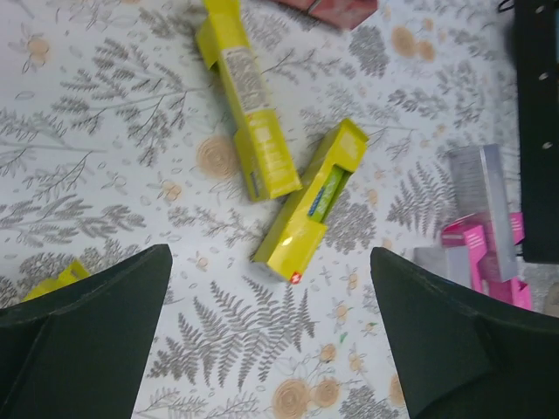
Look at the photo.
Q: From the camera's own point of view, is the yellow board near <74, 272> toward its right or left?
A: left
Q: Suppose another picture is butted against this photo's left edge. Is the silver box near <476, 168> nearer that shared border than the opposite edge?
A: no
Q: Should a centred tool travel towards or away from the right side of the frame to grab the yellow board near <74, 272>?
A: away from
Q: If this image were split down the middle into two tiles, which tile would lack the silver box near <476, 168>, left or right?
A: left
